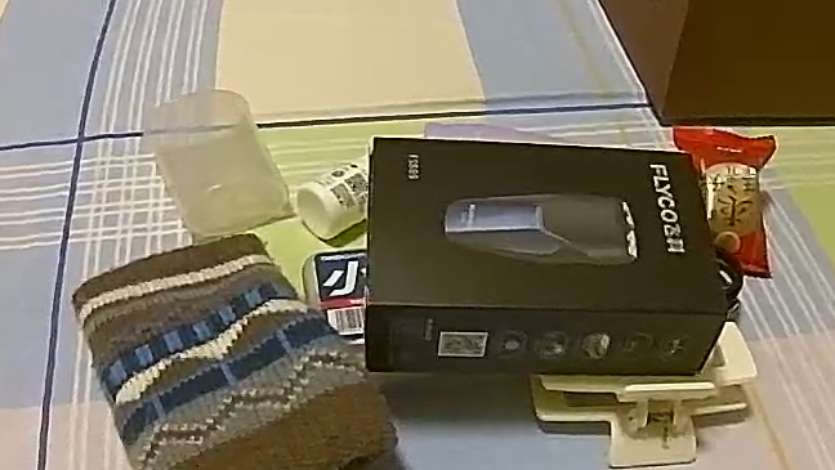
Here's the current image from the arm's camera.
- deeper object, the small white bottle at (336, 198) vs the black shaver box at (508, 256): The small white bottle.
